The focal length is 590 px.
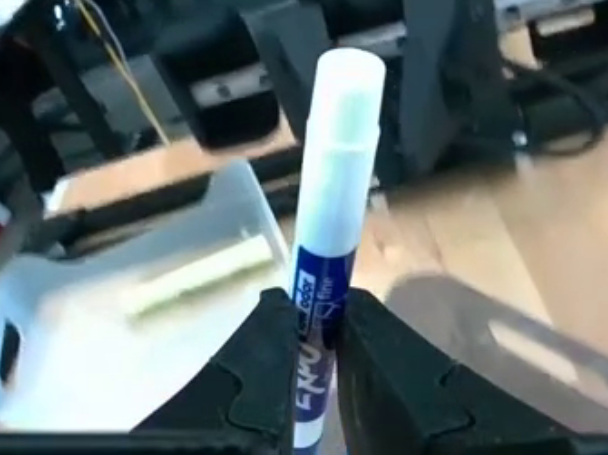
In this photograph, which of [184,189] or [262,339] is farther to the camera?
[184,189]

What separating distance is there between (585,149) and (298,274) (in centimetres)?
36.7

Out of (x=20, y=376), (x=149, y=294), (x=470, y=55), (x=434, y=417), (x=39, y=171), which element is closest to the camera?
(x=434, y=417)

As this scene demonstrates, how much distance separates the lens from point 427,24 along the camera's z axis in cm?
19.7

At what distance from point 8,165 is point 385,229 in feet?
8.877

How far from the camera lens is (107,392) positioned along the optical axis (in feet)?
1.214

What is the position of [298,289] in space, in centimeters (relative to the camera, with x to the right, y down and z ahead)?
(-0.1, 1.0, 9.8)

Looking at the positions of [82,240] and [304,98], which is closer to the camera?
[304,98]

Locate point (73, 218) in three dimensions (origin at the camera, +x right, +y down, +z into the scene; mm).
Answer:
(-216, -8, 537)

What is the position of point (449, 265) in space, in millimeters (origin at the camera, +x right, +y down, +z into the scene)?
(90, 24, 375)

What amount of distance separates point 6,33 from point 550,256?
1613 millimetres

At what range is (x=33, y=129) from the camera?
2.308 meters

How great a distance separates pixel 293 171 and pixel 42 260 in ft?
0.668

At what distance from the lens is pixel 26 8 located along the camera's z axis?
1647 mm

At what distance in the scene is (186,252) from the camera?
0.443 metres

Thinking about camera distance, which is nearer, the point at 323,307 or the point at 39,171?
the point at 323,307

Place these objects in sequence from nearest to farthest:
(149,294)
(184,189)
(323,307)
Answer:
(323,307) → (149,294) → (184,189)

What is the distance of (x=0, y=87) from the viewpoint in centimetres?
220.9

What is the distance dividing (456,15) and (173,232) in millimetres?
288

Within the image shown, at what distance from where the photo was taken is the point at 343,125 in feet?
0.270

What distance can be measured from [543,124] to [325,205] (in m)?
0.373

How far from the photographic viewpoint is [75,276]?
43.4 cm

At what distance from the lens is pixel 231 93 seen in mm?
252
